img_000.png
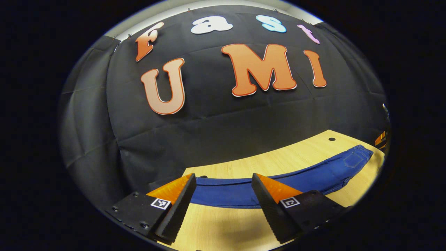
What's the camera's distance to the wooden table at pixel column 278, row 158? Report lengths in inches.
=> 22
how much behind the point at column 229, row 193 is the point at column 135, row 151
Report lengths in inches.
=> 7
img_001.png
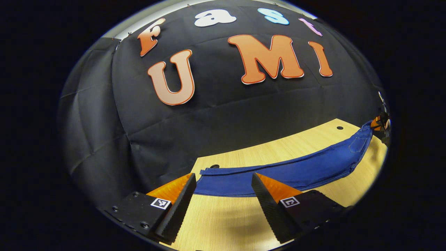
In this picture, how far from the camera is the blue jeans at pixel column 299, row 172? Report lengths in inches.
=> 13
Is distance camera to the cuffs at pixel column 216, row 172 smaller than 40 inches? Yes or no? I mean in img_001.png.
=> Yes.
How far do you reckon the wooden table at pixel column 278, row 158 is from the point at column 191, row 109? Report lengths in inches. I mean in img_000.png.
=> 22
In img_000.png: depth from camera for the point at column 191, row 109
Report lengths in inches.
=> 22
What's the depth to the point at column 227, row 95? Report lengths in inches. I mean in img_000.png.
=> 20
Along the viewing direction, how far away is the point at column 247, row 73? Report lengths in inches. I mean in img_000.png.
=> 18
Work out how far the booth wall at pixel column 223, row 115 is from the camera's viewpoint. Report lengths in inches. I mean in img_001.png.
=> 23
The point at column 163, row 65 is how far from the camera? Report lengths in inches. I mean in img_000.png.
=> 18
